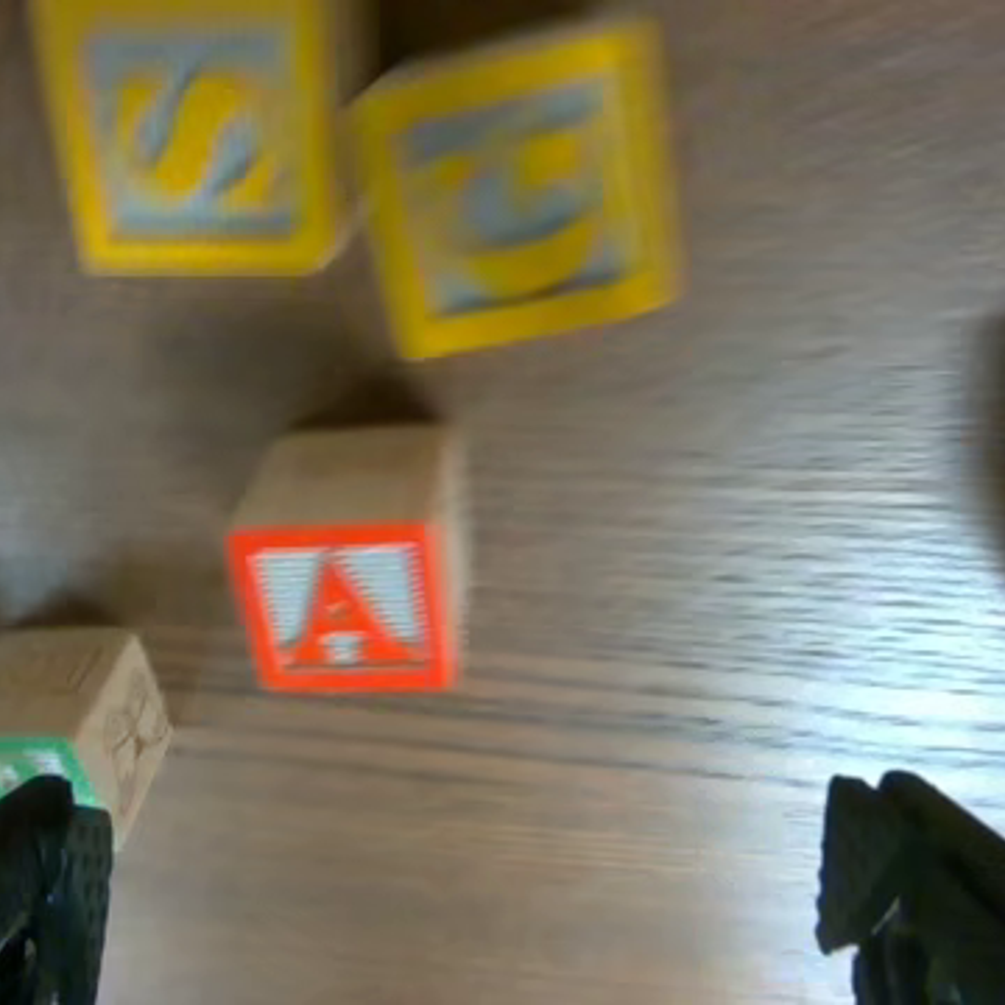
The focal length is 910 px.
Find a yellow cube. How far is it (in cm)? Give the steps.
Location: (509, 129)
Edge pixels: (371, 219), (666, 158)
Size in the image = √((666 - 371)² + (219 - 158)²) = 301 px
True size ≈ 3.3 cm
Depth = focal length · true size / size in the image = 910 · 3.3 / 301 = 10.0 cm
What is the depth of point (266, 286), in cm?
14.1
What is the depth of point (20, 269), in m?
0.144
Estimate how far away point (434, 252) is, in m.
0.104
